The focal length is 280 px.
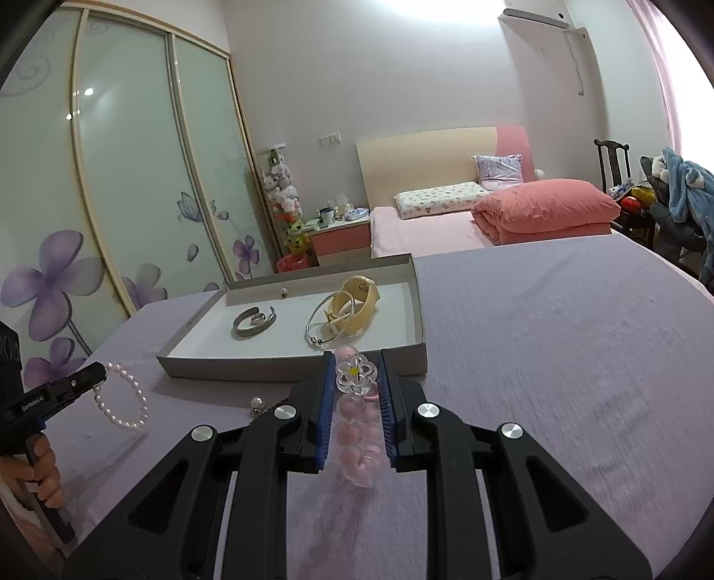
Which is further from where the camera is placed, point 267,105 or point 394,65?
point 267,105

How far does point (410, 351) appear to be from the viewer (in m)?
0.217

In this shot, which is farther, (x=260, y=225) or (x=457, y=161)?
(x=260, y=225)

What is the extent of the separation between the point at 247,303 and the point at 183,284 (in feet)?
3.489

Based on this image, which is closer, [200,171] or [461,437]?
[461,437]

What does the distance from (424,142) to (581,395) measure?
7.149 feet

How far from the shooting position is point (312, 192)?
2.215 meters

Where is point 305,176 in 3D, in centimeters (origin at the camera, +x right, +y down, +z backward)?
(-43.7, -95.1, -215.7)

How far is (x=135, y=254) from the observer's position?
0.911 metres

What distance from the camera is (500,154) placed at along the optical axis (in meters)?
1.848

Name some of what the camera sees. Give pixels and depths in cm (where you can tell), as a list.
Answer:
- yellow bangle [352, 312]
- purple cloth [557, 357]: 19.7 cm
- coral duvet [544, 209]: 94.0 cm
- pink bead bracelet [357, 423]

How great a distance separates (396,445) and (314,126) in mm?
2370

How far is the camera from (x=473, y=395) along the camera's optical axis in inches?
7.73

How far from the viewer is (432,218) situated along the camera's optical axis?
1.650 m

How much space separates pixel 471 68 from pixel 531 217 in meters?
1.686

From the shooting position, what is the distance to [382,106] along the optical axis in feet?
6.060

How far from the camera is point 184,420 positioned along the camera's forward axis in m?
0.225

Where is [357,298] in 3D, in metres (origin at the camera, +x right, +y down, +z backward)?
(0.000, 0.010, -0.348)
